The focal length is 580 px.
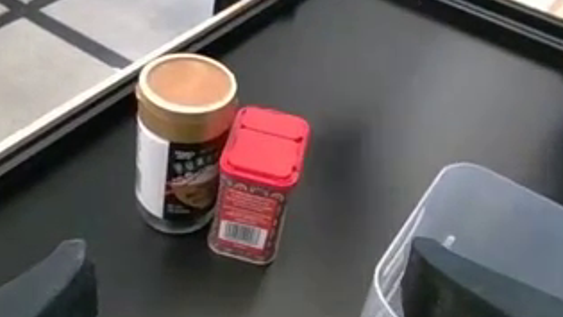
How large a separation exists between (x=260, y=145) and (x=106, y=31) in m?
1.832

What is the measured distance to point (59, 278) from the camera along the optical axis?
8.3 cm

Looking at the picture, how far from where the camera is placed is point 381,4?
799 mm

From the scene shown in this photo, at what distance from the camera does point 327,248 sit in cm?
44.9

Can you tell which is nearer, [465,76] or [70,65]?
[465,76]

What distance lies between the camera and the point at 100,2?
2.199 metres

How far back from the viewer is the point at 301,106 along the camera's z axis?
587 millimetres

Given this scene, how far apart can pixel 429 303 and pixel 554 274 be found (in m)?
0.334

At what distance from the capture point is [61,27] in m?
2.027

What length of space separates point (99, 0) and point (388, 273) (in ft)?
6.938

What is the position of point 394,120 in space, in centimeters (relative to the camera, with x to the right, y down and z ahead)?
(10.8, -3.7, 59.6)

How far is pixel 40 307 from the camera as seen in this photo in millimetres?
72

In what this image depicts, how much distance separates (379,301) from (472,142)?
32.2 cm

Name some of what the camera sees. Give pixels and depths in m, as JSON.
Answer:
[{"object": "brown-topped round jar", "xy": [184, 138], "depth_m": 0.366}]

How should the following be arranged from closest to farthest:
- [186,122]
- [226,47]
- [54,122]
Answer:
1. [186,122]
2. [54,122]
3. [226,47]

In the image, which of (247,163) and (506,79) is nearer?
(247,163)

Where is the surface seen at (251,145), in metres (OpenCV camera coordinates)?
(-0.021, -0.008, 0.386)

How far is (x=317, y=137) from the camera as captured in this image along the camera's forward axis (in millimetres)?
555
